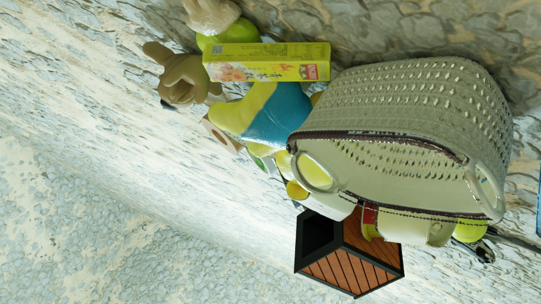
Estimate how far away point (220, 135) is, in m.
0.882
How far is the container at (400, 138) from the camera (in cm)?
54.1
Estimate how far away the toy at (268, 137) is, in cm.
65.8
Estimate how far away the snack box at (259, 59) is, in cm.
56.2
